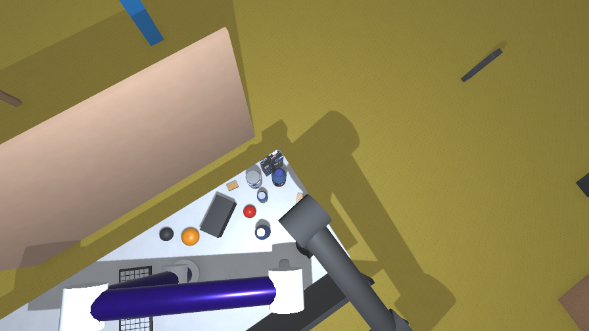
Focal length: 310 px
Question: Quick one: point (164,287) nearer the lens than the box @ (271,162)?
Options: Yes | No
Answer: Yes

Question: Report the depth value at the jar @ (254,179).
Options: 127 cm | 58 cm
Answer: 127 cm

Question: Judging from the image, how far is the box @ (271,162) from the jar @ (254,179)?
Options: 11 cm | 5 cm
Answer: 11 cm

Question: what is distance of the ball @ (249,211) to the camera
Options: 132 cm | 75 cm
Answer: 132 cm

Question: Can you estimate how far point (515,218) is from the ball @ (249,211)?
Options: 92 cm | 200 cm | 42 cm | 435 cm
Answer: 200 cm

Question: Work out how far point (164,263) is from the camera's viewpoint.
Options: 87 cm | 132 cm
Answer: 132 cm

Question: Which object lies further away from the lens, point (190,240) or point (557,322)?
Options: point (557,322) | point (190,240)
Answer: point (557,322)

